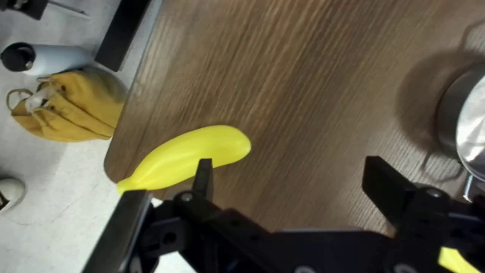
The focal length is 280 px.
Depth of the banana seen at [218, 142] from the viewer, in mm? No need to be exact.
Answer: ~199 millimeters
Before I do anything, I need to know how wide the banana seen at [218, 142] is. Measure in mm. No need to be exact.
Answer: ~30 millimeters
Along its longest axis, how long is the banana seen at [218, 142], in mm? No need to be exact.
Answer: ~93 millimeters
